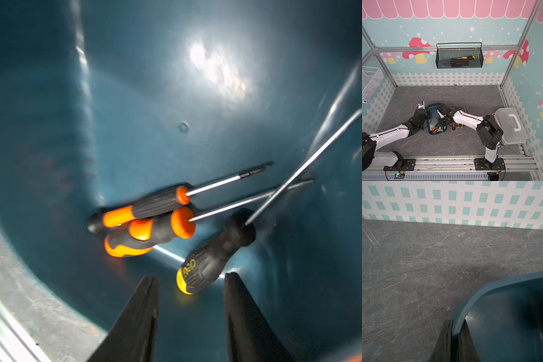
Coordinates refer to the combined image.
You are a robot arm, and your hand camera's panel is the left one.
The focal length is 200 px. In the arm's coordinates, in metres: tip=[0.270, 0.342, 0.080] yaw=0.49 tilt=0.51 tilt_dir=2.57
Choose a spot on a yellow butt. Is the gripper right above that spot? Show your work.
Yellow butt: at (181, 282)
Where the gripper would land: (204, 259)
Error right in the picture ≈ -0.018 m
Error up in the picture ≈ -0.021 m
Picture right, in the arm's axes = (cos(yaw), sin(yaw)) = (cos(0.49), sin(0.49)) = (0.882, 0.471)
Picture up, in the arm's axes = (-sin(yaw), cos(yaw)) = (-0.471, 0.882)
Move = error right * picture right + error up * picture up = -0.018 * (0.882, 0.471) + (-0.021) * (-0.471, 0.882) = (-0.006, -0.027) m
New position = tip + move = (0.270, 0.342) + (-0.006, -0.027) = (0.264, 0.315) m
Distance to move = sqrt((-0.006)^2 + (-0.027)^2) = 0.028 m
Lined up (within 0.02 m)? 0.028 >= 0.02, so no
